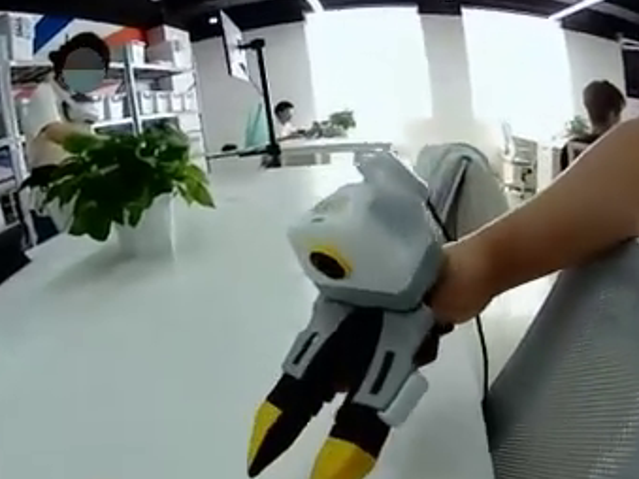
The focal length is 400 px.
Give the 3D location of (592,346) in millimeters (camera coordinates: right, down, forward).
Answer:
(208, 67, 241)

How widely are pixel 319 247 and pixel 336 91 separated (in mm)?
5655

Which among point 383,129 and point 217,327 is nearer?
point 217,327

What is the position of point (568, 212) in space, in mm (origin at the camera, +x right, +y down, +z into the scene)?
(189, -29, 261)

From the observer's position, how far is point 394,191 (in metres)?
0.207

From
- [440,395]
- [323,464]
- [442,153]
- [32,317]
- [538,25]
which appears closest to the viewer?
[323,464]

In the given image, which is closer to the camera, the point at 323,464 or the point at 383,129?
the point at 323,464

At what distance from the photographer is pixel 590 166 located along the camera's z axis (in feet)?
0.832

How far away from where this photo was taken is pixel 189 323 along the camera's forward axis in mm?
515

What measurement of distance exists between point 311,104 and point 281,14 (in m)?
1.509

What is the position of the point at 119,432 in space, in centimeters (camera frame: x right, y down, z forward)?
(-18.9, 18.0, 31.1)

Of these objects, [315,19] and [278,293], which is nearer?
[278,293]

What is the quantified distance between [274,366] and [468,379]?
8.16 inches

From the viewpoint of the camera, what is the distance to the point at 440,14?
16.221 ft

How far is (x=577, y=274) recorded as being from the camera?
283 mm

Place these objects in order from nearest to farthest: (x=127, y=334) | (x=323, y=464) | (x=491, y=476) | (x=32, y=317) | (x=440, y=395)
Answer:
1. (x=323, y=464)
2. (x=491, y=476)
3. (x=440, y=395)
4. (x=127, y=334)
5. (x=32, y=317)

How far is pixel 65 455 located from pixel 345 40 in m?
5.912

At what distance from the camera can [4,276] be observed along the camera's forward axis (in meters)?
0.797

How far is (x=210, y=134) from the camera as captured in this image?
5.600m

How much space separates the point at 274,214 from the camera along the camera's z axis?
3.499ft

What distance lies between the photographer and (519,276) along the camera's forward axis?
0.924 ft

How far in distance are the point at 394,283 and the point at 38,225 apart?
1.629 m

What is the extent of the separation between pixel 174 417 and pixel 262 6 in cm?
602.3
